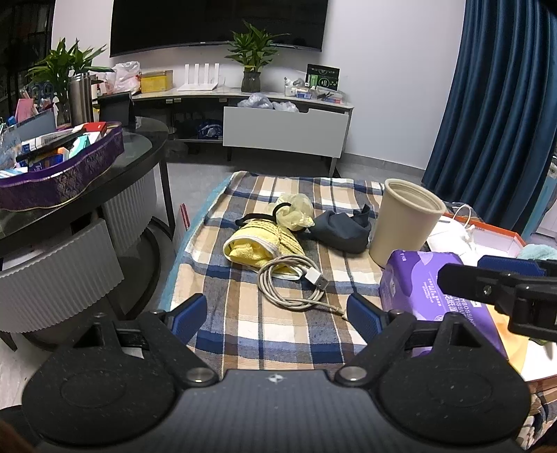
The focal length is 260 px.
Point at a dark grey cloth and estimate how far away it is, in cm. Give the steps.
Location: (343, 228)
Opposite edges: (319, 215), (370, 233)
Size in pixels = sqrt((370 - 319)^2 + (233 - 215)^2) = 54 px
True size: about 7.3 cm
Depth = focal length * true size / size in pixels = 260 * 7.3 / 54 = 35.1 cm
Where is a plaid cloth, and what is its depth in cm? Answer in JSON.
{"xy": [278, 334], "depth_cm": 23.8}
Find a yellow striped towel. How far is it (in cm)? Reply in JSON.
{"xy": [258, 246], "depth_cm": 28.7}
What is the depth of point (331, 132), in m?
1.16
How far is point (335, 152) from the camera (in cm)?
122.2
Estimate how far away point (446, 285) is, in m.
0.13
